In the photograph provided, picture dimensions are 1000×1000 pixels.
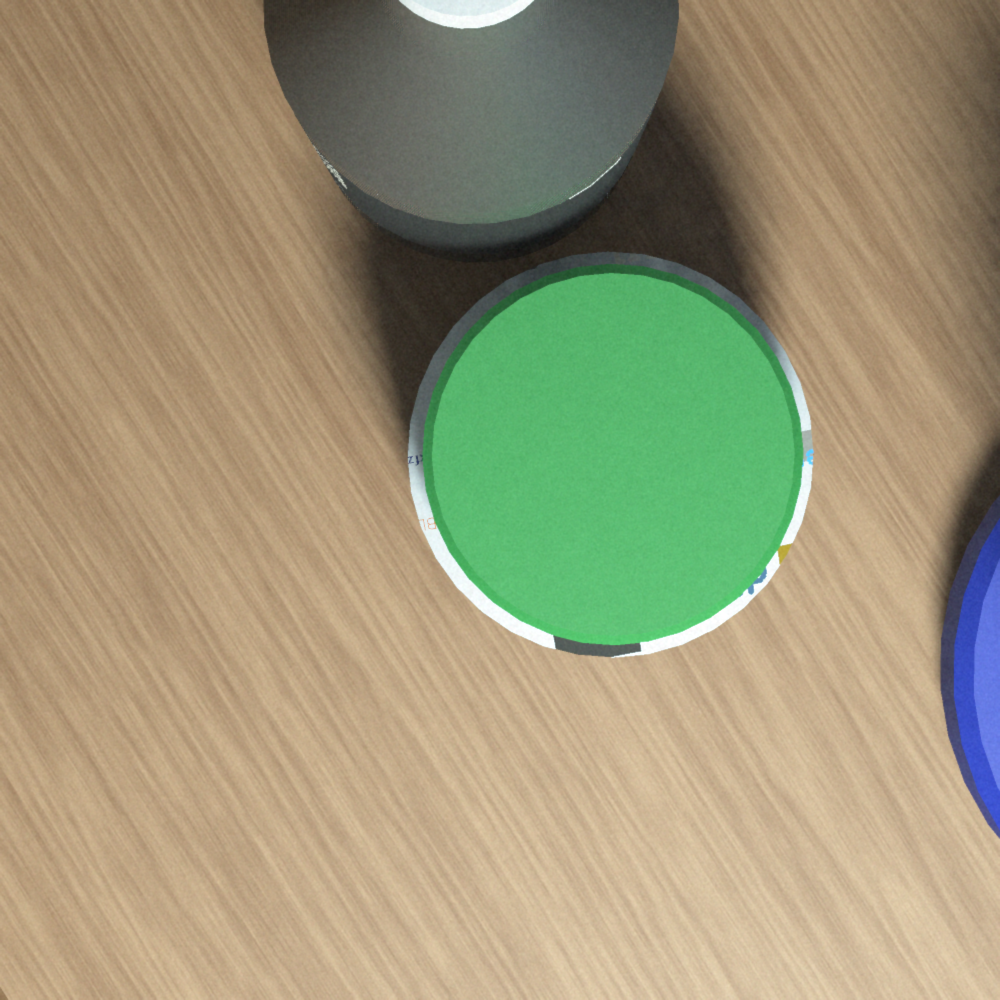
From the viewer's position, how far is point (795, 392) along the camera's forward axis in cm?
83.3

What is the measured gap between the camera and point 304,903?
0.912m

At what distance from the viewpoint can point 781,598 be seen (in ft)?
2.989

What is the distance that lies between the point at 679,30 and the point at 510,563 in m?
0.158

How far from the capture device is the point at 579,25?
684mm

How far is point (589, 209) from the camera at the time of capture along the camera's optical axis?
2.821ft

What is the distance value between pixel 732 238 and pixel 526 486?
0.396 ft

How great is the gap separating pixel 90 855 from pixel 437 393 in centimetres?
16.3

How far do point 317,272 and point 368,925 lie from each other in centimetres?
15.0

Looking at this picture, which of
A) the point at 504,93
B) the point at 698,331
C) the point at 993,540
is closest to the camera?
the point at 504,93

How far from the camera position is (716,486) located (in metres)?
0.815

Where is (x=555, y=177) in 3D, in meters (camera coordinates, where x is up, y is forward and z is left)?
(0.058, 0.718, -0.010)

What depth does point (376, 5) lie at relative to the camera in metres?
0.675

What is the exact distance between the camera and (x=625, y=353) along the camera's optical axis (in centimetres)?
81.5

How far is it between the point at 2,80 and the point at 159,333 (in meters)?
0.068

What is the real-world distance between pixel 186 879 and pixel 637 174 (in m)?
0.192

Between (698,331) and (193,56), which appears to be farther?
(193,56)

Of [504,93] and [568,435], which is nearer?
[504,93]

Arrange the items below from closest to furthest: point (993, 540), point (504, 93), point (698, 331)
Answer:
point (504, 93)
point (698, 331)
point (993, 540)

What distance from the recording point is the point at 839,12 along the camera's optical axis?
35.81 inches

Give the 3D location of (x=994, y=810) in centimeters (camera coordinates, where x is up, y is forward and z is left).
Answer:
(-6.9, 87.9, -11.0)

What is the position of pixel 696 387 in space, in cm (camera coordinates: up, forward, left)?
(2.3, 81.5, -4.0)

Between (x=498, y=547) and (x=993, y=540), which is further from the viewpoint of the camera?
(x=993, y=540)
